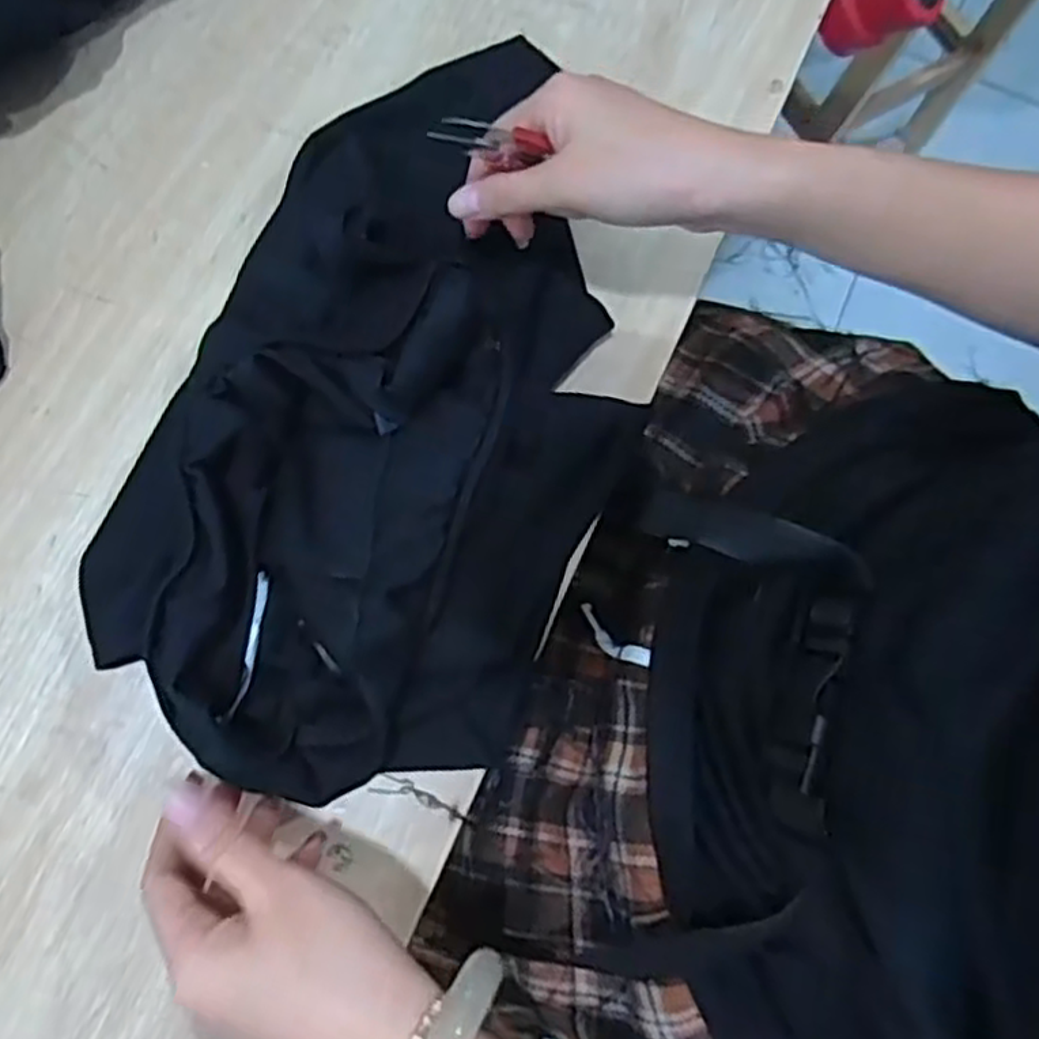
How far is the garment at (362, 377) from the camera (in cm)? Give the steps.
Edges: (551, 61), (187, 750)
Actual span ≈ 37.3 cm
Span in pixels = √((551 − 187)² + (750 − 61)²) = 779 px
Focal length ≈ 870 px
Depth = focal length × actual span / span in pixels = 870 × 37.3 / 779 = 41.7 cm
